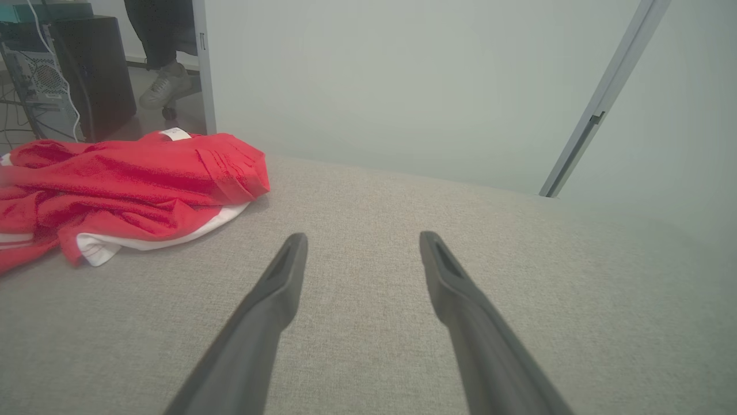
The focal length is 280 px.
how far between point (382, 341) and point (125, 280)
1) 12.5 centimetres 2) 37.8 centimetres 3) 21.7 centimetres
3) 21.7 centimetres
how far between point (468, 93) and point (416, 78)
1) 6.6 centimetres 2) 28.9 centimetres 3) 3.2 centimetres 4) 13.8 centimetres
4) 13.8 centimetres
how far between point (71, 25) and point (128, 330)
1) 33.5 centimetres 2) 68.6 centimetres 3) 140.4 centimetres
3) 140.4 centimetres
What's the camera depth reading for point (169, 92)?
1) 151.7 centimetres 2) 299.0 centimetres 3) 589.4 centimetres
1) 151.7 centimetres
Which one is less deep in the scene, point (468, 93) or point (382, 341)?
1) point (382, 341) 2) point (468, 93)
1) point (382, 341)
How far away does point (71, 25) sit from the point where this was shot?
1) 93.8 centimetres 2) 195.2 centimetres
1) 93.8 centimetres
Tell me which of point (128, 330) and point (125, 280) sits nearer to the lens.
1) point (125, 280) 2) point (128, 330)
2) point (128, 330)
